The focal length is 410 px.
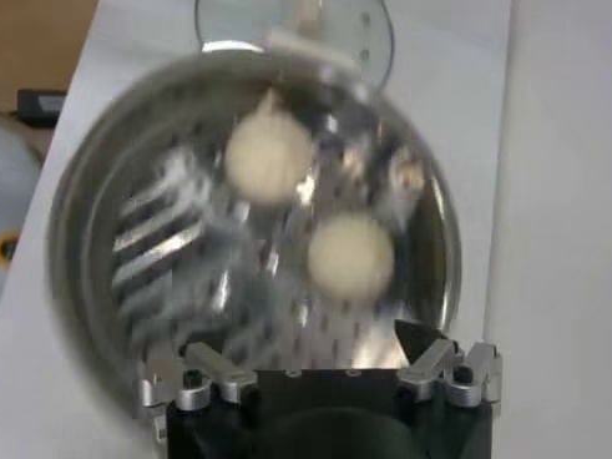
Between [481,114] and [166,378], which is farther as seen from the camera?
[481,114]

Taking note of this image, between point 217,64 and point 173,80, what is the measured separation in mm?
34

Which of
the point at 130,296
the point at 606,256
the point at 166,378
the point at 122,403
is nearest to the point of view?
the point at 166,378

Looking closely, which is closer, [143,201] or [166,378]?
[166,378]

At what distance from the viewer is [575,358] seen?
53.3cm

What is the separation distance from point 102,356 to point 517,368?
507 mm

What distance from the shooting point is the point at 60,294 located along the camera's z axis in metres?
0.25

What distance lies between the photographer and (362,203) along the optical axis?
0.39 meters

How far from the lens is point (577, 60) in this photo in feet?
1.78

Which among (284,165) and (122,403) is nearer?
(122,403)

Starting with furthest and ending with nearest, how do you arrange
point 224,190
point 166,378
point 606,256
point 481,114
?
1. point 481,114
2. point 606,256
3. point 224,190
4. point 166,378

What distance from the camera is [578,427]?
1.737ft

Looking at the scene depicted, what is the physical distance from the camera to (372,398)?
15.0 cm

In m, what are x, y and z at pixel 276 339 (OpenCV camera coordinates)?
(-0.026, 0.094, 0.349)

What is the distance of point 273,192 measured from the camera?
1.105 feet

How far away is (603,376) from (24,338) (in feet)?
2.27

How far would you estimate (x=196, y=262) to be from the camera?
342 mm

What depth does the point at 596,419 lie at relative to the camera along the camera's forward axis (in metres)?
0.53

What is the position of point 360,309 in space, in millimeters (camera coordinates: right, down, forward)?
(49, 73, 373)

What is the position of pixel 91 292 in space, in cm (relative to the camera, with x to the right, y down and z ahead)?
(-16.6, 4.9, 31.1)

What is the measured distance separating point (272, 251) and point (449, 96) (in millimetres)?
420

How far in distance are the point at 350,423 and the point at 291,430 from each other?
1.9 cm

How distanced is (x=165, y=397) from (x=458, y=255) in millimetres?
251
